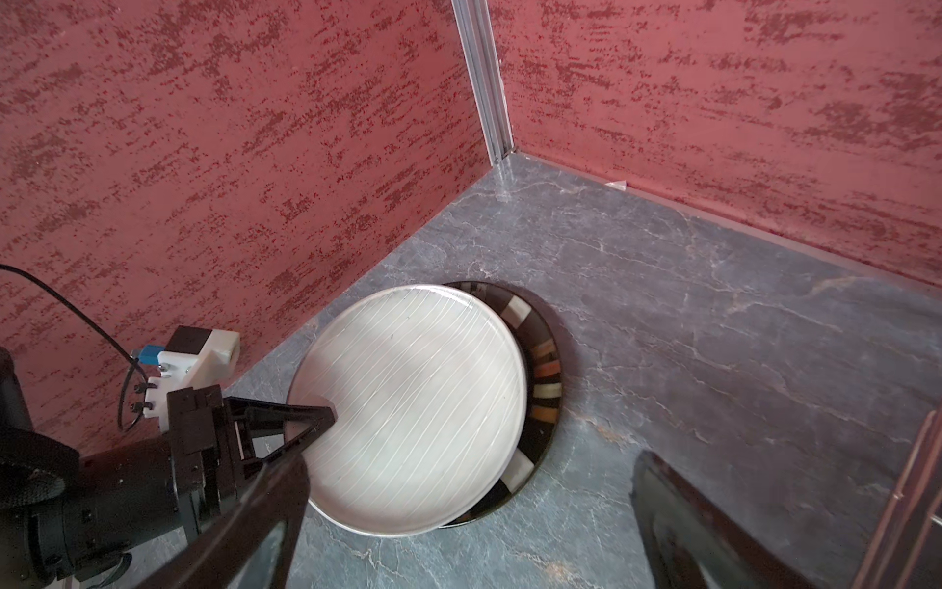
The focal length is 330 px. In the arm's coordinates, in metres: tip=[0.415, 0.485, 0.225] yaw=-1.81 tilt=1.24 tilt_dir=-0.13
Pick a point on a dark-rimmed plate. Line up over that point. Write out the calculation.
Dark-rimmed plate: pixel (545, 357)
Where the gripper would land: (546, 559)
Offset right in the image ≈ 0.025 m
Offset up in the image ≈ 0.137 m
Image right, in the arm's axes = (cos(yaw), sin(yaw)) = (cos(-1.81), sin(-1.81)) = (-0.237, -0.972)
Image up, in the arm's axes = (-sin(yaw), cos(yaw)) = (0.972, -0.237)
Move = offset right · image right + offset up · image up = 0.025 · (-0.237, -0.972) + 0.137 · (0.972, -0.237) = (0.127, -0.057) m
Goal = tip + move = (0.415, 0.485) + (0.127, -0.057) = (0.542, 0.428) m
Length of the move = √(0.127² + (-0.057)²) = 0.139 m
Lined up to begin with (within 0.02 m)? 0.139 ≥ 0.02, so no
